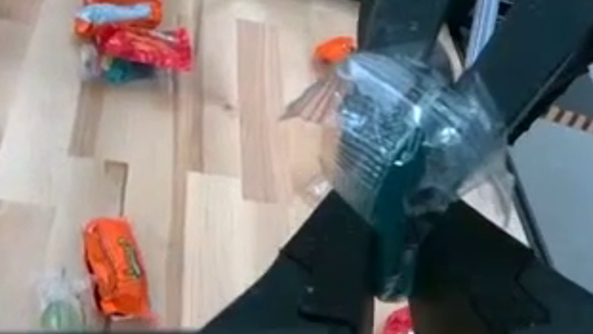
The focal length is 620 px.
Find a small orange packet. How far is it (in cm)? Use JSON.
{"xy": [109, 243], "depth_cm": 39.7}
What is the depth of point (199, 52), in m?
0.571
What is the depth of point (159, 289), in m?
0.407
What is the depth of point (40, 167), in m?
0.431
